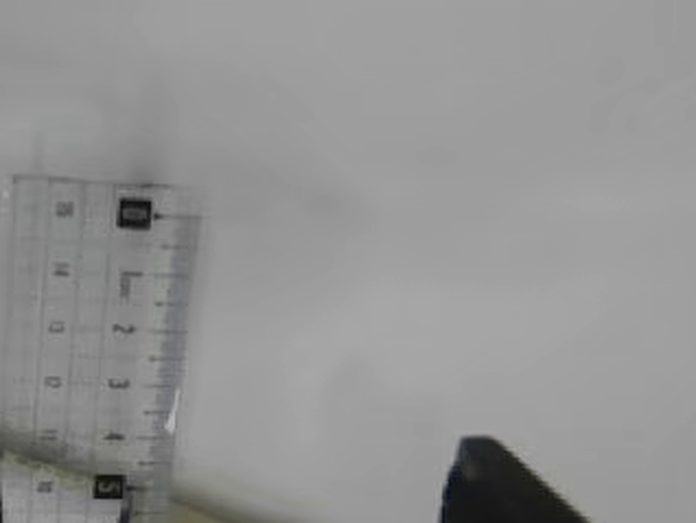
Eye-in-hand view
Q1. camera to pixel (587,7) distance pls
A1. about 6.9 inches

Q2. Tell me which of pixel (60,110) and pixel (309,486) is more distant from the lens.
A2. pixel (309,486)

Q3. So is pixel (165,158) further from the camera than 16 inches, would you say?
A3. no

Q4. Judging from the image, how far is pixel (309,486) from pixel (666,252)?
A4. about 3.0 inches

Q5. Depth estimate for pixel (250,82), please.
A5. about 6.6 inches

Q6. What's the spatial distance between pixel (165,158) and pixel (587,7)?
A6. about 2.8 inches

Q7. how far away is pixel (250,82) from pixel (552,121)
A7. about 2.0 inches

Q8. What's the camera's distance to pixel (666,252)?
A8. about 7.8 inches

